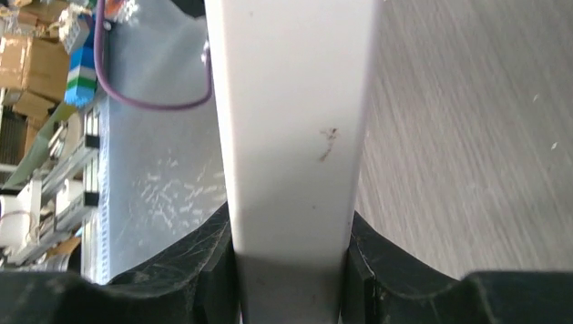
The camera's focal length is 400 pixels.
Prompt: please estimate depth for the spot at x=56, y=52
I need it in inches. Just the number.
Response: 120.9

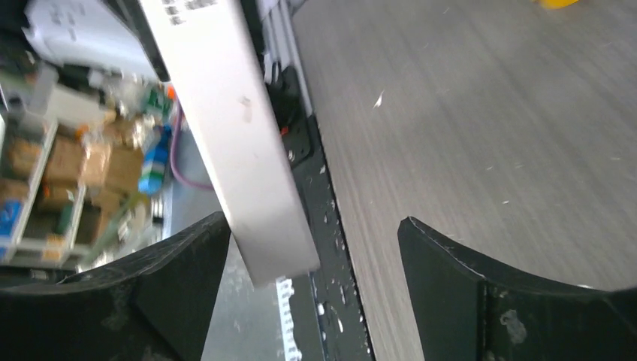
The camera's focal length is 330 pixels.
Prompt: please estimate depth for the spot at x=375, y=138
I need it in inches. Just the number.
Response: 15.9

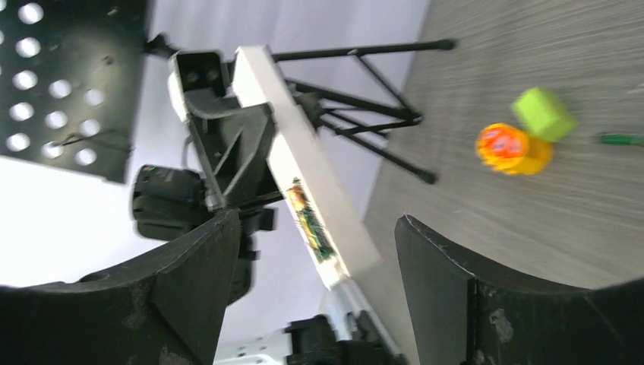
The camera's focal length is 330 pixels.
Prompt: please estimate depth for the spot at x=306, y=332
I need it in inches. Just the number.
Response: 18.3

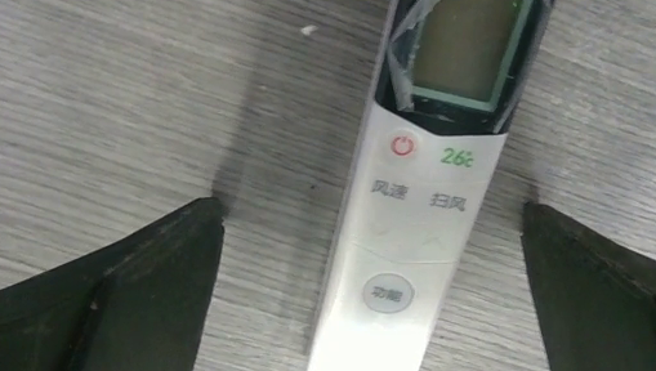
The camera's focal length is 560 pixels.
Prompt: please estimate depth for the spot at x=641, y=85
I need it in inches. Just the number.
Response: 5.0

